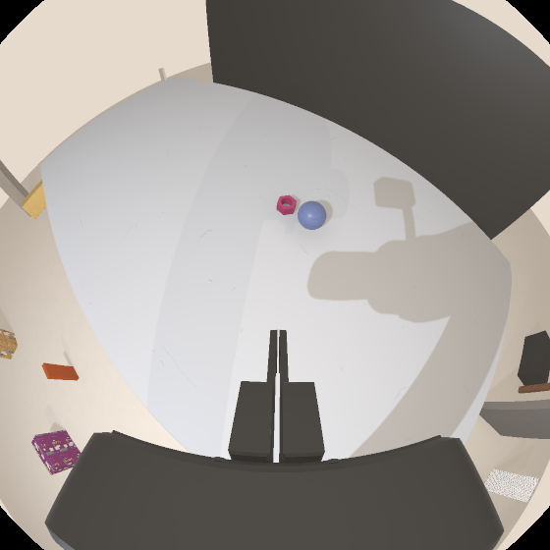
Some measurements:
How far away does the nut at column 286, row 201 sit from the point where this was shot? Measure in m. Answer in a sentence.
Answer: The depth of the nut at column 286, row 201 is 0.320 m.
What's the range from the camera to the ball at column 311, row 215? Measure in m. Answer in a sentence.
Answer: The range from the camera to the ball at column 311, row 215 is 0.274 m.
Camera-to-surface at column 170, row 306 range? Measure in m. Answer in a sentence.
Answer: The camera sees the surface at column 170, row 306 at a depth of 0.256 m.
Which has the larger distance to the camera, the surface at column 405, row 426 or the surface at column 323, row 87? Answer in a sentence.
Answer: Of the surface at column 405, row 426 and the surface at column 323, row 87, the more distant from the viewpoint is the surface at column 323, row 87.
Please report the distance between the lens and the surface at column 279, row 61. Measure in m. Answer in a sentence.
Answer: In this image, the depth of the surface at column 279, row 61 is roughly 0.527 m.
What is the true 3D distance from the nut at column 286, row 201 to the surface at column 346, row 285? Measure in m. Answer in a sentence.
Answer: A string stretched from the nut at column 286, row 201 to the surface at column 346, row 285 would measure 0.149 m.
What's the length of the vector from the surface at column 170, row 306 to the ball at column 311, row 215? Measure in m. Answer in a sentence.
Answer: The real-world distance between the surface at column 170, row 306 and the ball at column 311, row 215 is approximately 0.212 m.
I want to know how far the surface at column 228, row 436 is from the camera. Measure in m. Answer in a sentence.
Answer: The range from the camera to the surface at column 228, row 436 is 0.201 m.
